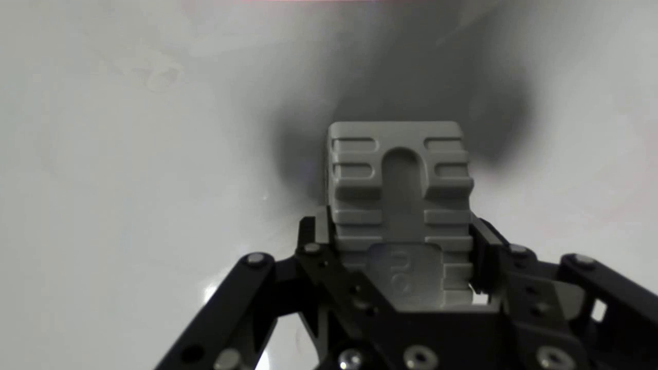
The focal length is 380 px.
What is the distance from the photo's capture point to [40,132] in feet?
0.580

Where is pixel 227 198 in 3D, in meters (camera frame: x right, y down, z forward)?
(-0.050, 0.007, 0.186)

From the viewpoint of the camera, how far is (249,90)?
17.6cm

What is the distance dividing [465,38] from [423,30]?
0.066 ft

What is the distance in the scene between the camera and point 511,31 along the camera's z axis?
0.574ft

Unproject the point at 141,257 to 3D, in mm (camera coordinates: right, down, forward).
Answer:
(-95, 37, 190)

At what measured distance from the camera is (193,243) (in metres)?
0.190

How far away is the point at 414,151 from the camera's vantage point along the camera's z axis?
14.5 centimetres

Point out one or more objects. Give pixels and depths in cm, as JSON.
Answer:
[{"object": "grey ribbed whiteboard eraser", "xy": [355, 218], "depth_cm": 14.1}]

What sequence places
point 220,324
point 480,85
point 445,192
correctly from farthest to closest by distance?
point 480,85 → point 445,192 → point 220,324

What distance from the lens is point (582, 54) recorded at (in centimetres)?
17.8

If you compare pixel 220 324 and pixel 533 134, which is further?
pixel 533 134

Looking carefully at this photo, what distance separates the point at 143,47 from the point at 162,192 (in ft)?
0.223

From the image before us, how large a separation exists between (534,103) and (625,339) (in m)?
0.117

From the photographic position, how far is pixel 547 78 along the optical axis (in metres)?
0.180

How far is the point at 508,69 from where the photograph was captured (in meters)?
0.179

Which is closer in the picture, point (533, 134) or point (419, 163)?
point (419, 163)

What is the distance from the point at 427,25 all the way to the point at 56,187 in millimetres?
193
